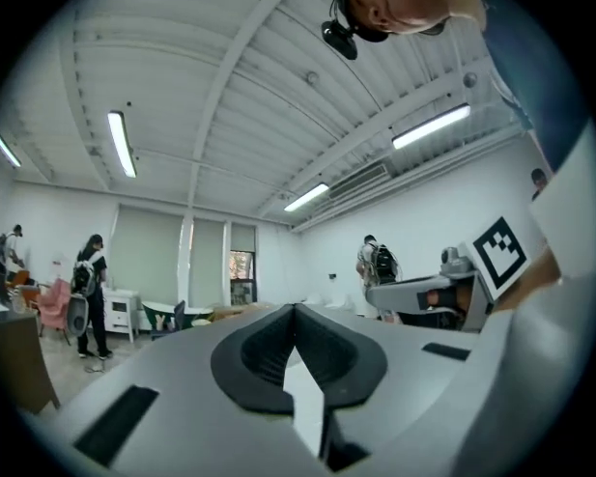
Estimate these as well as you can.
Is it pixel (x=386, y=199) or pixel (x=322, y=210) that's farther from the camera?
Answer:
Pixel (x=322, y=210).
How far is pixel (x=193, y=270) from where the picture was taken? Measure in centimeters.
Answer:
265 centimeters.
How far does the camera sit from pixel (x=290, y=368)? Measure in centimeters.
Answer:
67 centimeters.
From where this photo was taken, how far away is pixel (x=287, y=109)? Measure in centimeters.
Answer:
132 centimeters.
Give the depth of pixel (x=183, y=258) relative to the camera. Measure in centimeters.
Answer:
253 centimeters.
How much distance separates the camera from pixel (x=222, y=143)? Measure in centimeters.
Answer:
163 centimeters.
